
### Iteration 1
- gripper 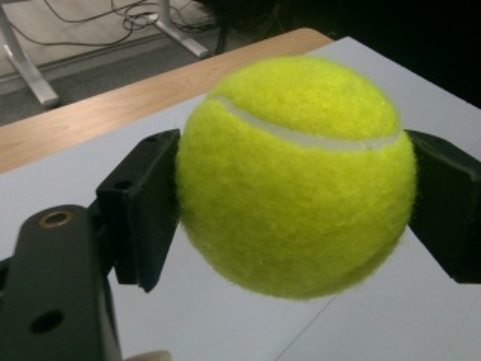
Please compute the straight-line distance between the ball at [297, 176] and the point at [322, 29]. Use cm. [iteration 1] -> Around 165.5 centimetres, point to point.

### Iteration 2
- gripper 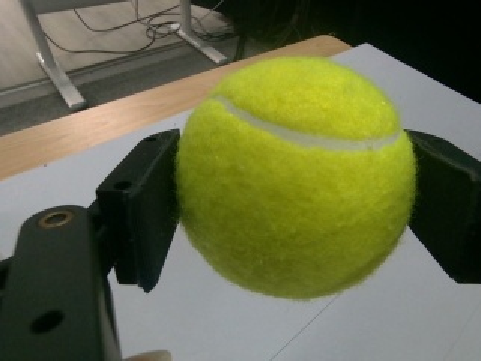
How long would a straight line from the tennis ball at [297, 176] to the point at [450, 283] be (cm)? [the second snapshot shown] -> Best guess: 31.1 centimetres.
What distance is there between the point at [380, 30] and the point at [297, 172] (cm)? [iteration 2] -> I get 155.3 centimetres.
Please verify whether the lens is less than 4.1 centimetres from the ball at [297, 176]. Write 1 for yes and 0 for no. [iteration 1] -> 0
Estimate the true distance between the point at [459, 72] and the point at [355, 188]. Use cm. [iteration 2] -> The distance is about 133.5 centimetres.
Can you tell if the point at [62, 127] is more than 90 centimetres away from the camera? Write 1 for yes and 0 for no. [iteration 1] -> 0
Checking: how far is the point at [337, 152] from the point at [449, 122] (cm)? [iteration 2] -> About 51.1 centimetres.
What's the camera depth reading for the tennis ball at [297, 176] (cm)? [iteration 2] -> The camera is 7.4 centimetres from the tennis ball at [297, 176].
